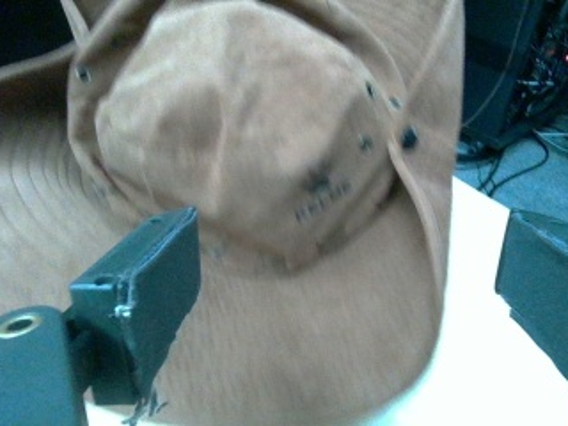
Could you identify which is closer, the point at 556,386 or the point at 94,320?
the point at 94,320

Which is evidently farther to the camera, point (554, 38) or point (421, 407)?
point (554, 38)

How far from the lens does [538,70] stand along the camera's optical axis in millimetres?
1492

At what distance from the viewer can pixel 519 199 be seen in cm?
138.0

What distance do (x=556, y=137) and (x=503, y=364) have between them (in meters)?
1.783

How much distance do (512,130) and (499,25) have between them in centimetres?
49.5

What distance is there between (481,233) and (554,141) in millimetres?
1615

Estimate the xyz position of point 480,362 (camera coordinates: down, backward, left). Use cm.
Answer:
(12.9, -31.9, -16.8)

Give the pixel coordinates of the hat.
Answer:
(290, 178)

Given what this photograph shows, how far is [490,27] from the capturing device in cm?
125.2

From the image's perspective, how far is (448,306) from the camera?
0.364 meters

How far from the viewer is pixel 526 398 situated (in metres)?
0.295

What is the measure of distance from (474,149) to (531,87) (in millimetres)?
343

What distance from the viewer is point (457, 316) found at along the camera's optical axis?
35.5 cm

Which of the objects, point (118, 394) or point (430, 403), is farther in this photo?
point (430, 403)

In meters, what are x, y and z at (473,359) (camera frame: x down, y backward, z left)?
(0.127, -0.322, -0.164)

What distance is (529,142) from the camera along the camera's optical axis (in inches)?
65.38

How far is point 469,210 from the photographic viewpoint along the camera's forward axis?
466mm
